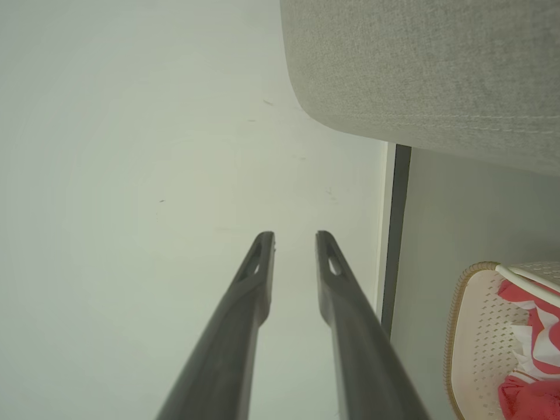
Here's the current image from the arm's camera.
### If I'm looking through this camera, how far away is pixel (255,47)?
about 560 mm

### I'd like to know the distance between pixel (308,67) and pixel (329,151).
about 327 mm

### Depth to pixel (317,223), please.
about 704 mm

